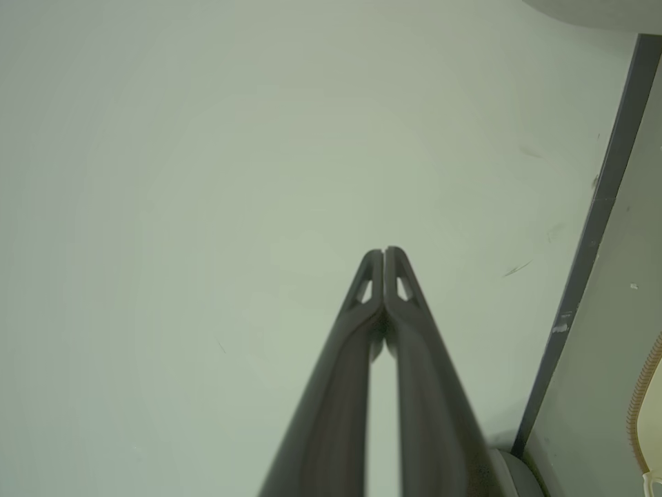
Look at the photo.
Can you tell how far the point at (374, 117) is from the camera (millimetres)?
Somewhere near 486 millimetres.
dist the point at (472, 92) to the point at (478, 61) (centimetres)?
Looks like 4.0 centimetres.
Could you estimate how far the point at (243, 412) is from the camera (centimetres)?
89.3 centimetres.
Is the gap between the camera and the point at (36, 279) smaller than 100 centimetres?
yes
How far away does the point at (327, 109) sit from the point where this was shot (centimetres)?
Around 48.1 centimetres.
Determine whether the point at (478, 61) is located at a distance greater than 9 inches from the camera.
yes
